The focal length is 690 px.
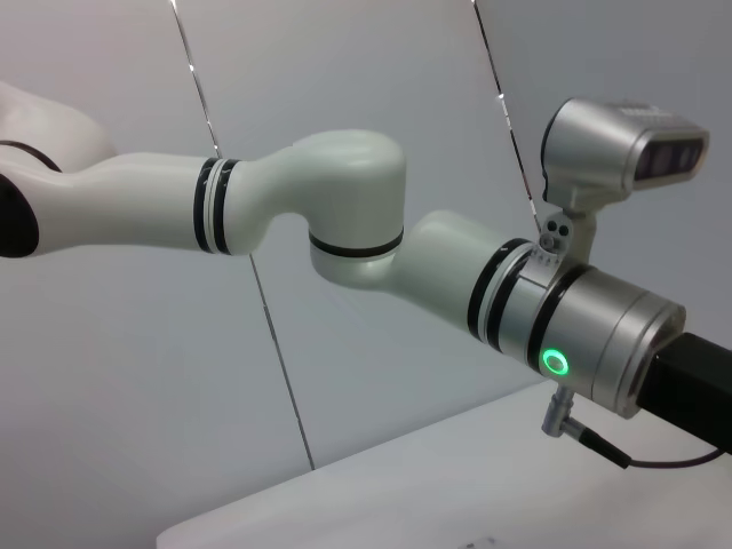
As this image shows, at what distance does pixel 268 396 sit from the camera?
860 millimetres

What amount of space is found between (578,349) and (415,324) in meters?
0.560

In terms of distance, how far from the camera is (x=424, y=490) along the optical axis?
0.666 meters

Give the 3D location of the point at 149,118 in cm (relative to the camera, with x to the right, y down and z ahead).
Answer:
(-26.9, -19.0, 83.8)

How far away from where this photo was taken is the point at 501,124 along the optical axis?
0.968 meters

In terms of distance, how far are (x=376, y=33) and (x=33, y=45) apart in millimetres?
418

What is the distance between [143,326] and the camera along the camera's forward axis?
823 mm

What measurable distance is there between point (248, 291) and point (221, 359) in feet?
0.295

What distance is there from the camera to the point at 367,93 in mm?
919

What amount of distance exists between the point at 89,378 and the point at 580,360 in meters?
0.623

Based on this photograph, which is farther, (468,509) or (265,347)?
(265,347)

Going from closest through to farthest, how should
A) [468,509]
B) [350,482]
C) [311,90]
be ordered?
1. [468,509]
2. [350,482]
3. [311,90]

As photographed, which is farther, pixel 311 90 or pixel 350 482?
pixel 311 90

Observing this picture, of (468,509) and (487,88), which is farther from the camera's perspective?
(487,88)

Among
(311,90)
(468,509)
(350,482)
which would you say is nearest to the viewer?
(468,509)

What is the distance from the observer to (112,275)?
2.673ft

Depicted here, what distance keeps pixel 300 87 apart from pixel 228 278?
0.865 feet

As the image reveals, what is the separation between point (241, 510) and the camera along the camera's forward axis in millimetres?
772

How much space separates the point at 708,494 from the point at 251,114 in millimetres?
654

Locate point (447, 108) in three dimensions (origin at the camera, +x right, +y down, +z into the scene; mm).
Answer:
(102, -230, 948)

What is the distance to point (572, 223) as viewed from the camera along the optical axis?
0.375 m

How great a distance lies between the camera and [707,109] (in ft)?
2.168

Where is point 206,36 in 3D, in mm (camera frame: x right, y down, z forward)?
(-207, -298, 867)
